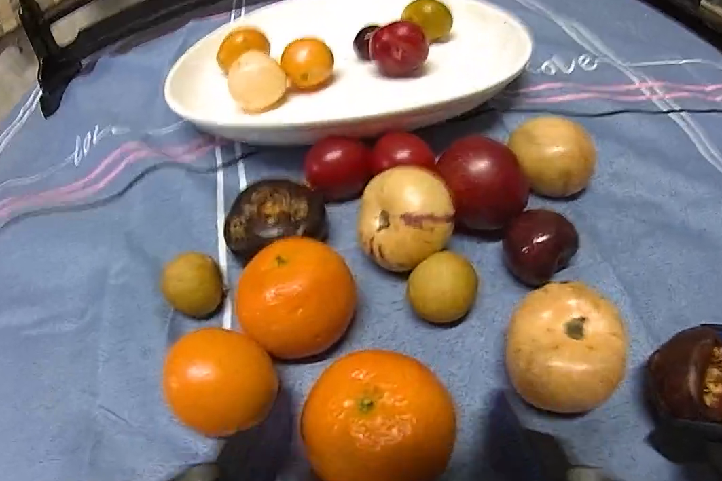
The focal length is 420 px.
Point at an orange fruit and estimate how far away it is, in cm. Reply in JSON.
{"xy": [377, 417], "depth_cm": 10.3}
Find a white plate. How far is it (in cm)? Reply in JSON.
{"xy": [487, 50], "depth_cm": 26.2}
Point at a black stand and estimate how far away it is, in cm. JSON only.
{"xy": [185, 1], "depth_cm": 37.1}
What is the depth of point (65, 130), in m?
0.28
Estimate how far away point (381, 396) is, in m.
0.11
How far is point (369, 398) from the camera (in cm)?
10.6
